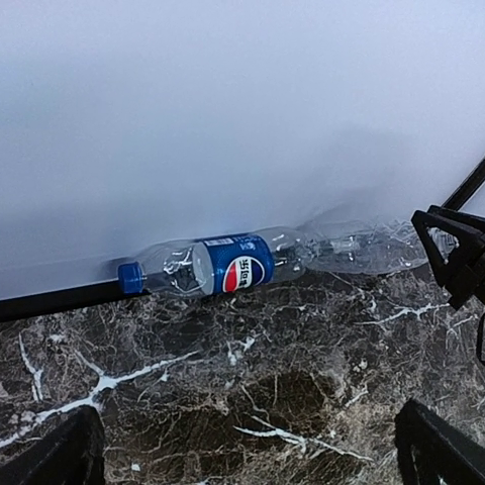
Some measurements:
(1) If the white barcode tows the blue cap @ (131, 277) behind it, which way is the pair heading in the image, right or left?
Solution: right
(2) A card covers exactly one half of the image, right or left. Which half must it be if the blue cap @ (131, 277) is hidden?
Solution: left
